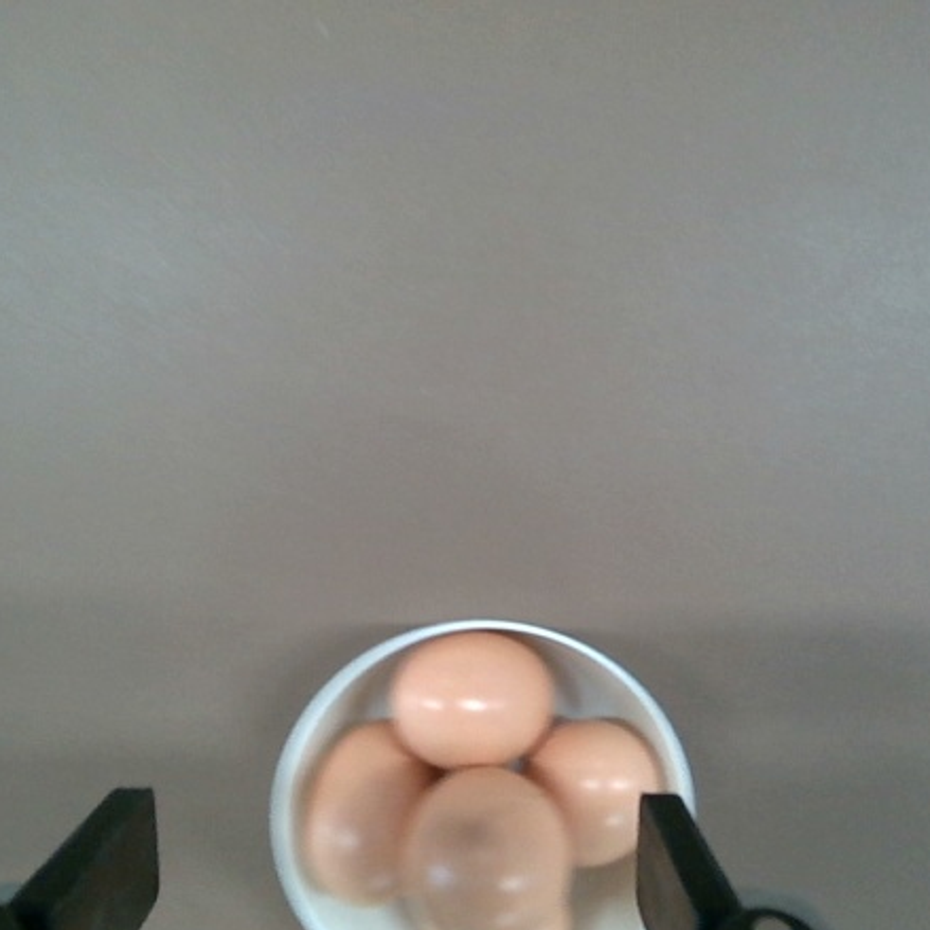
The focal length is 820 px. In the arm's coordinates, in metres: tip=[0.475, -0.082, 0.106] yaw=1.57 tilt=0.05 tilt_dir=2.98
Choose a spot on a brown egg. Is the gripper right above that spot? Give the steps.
Brown egg: pixel (469, 689)
Spot straight below the gripper: (415, 709)
Error right in the image ~ 0.015 m
Error up in the image ~ 0.006 m
Image right, in the arm's axes = (cos(yaw), sin(yaw)) = (cos(1.57), sin(1.57)) = (0.001, 1.000)
Image up, in the arm's axes = (-sin(yaw), cos(yaw)) = (-1.000, 0.001)
Move = error right * image right + error up * image up = 0.015 * (0.001, 1.000) + 0.006 * (-1.000, 0.001) = (-0.006, 0.015) m
Goal = tip + move = (0.475, -0.082) + (-0.006, 0.015) = (0.469, -0.067) m
Length of the move = sqrt((-0.006)**2 + 0.015**2) = 0.016 m
Lined up (within 0.02 m)? 0.016 < 0.02, so yes
